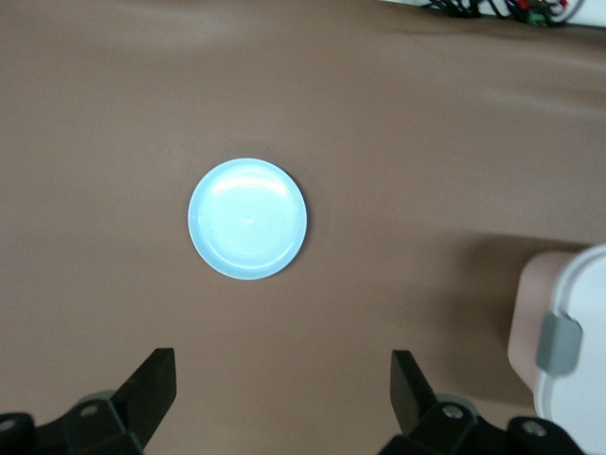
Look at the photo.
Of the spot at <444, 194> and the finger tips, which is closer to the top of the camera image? The spot at <444, 194>.
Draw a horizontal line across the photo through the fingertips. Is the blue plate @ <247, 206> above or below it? Above.
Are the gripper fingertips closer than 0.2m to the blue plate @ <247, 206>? No.
